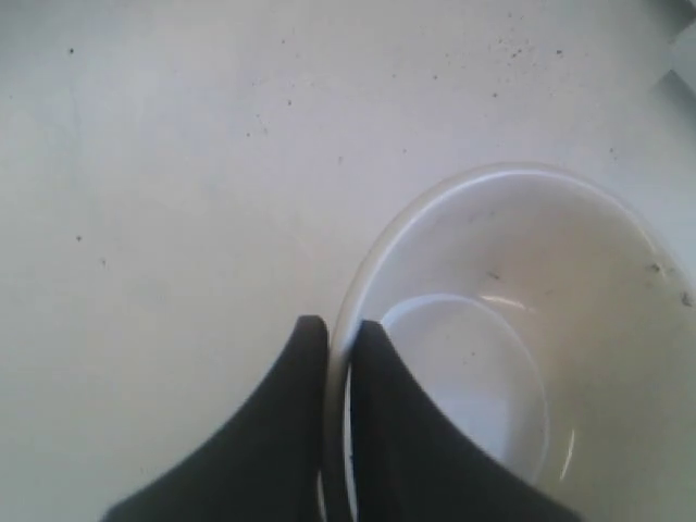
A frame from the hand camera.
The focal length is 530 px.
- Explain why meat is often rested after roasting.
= Resting helps the meat hold on to its juices when it is sliced.
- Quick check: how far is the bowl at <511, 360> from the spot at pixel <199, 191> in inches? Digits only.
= 4.9
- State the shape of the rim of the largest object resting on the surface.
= round
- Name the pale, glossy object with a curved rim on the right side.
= a bowl
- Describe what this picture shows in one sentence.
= Dark gripper fingers are at the rim of a pale, translucent-looking bowl on a light, speckled surface.
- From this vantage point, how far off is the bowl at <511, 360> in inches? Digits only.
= 6.5
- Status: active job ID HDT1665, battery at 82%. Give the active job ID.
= HDT1665
